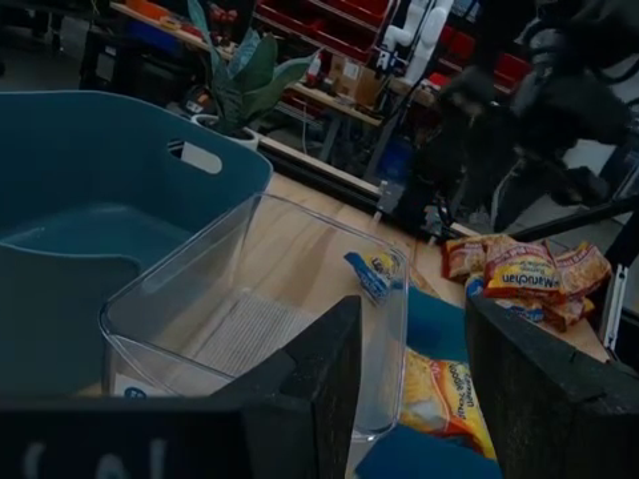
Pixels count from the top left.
Is a small rightward camera yaw a good way to centre the large teal bin at (79, 200)? Return JSON. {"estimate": "no"}
Which image half, right or left, should the arm drop a lid in so it shares a side with the part of the large teal bin at (79, 200)? Return JSON. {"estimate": "left"}
If a printed copy of the photo were rotated by 180 degrees once, where would the packet at (439, 413) be, left or right? Return JSON. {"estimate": "left"}
